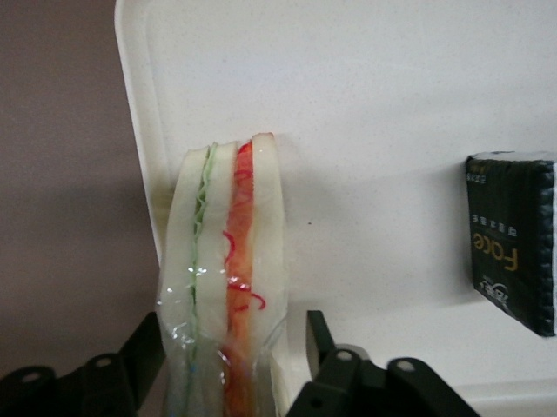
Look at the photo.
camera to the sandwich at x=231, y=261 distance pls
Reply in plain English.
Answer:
The sandwich at x=231, y=261 lies at roughly 131 mm from the camera.
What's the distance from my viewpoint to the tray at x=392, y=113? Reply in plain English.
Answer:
From the lens, the tray at x=392, y=113 is about 173 mm away.
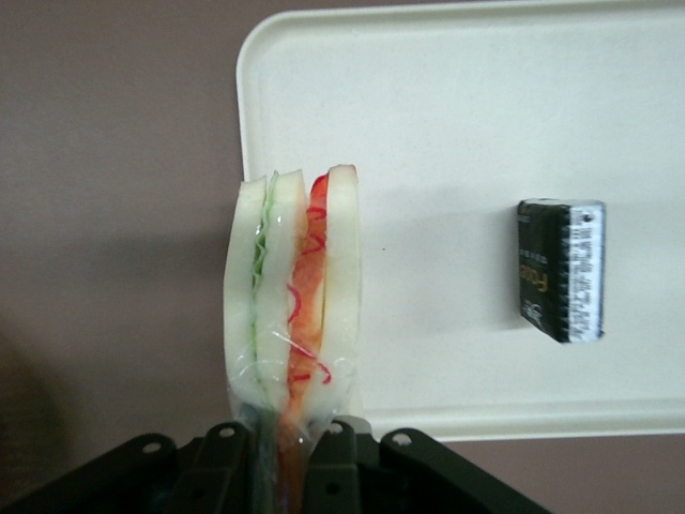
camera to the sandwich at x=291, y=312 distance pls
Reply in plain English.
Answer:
The sandwich at x=291, y=312 lies at roughly 135 mm from the camera.
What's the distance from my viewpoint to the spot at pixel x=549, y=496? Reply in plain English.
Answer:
From the lens, the spot at pixel x=549, y=496 is about 292 mm away.
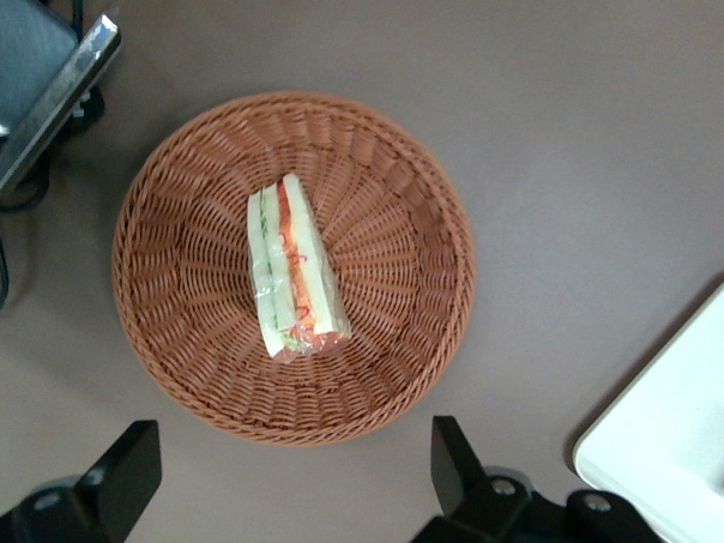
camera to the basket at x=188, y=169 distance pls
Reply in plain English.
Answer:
The basket at x=188, y=169 lies at roughly 376 mm from the camera.
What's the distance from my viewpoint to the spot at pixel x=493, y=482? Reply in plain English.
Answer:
From the lens, the spot at pixel x=493, y=482 is about 108 mm away.
